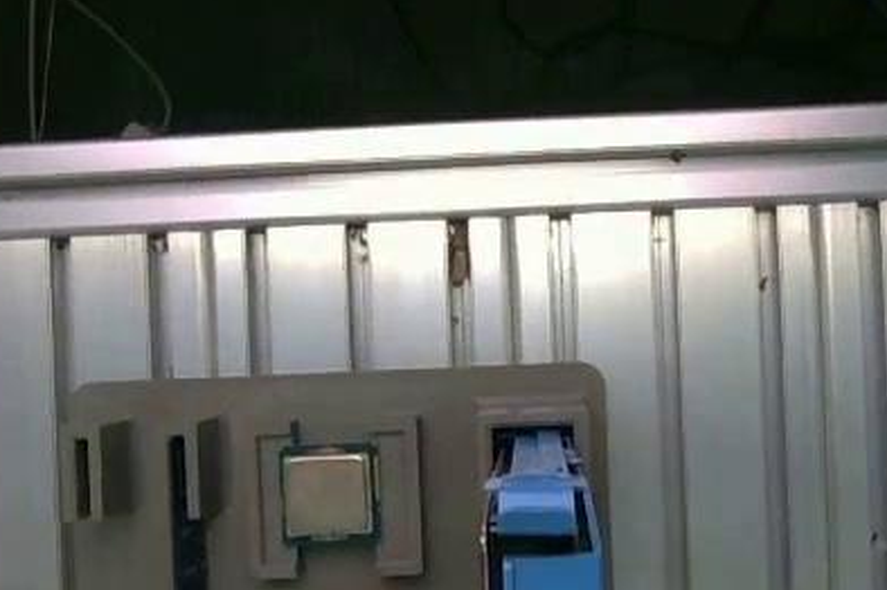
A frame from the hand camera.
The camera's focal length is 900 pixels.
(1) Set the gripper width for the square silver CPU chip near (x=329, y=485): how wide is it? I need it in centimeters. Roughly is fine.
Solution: 3 cm.
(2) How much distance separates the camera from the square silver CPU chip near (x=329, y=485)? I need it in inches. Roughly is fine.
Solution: 13 in.
